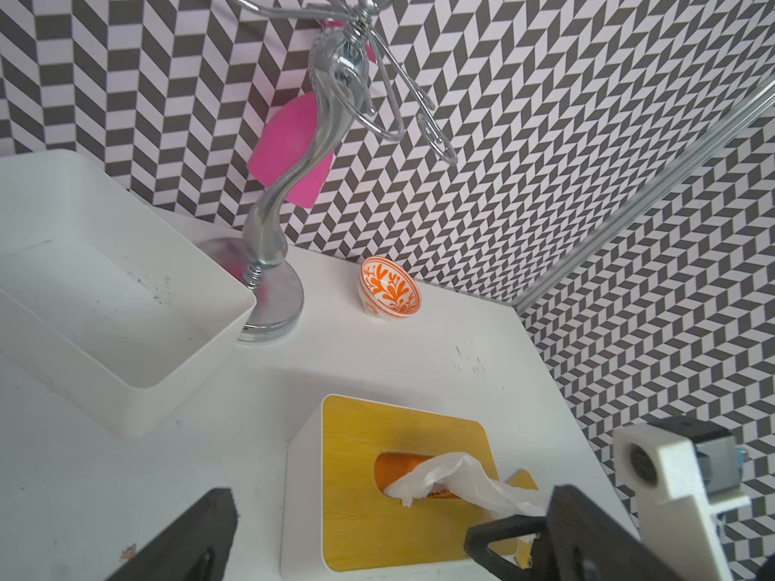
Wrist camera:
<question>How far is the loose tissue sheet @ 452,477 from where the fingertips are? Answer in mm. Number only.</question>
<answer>208</answer>
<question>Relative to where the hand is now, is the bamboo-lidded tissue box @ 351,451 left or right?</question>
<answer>left</answer>
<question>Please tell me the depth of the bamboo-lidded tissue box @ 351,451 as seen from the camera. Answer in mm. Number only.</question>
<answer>289</answer>
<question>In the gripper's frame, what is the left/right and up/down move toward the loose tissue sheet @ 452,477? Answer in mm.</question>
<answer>right by 63, then down by 154</answer>
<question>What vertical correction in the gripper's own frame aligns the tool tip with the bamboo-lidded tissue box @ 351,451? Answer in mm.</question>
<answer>down by 147</answer>
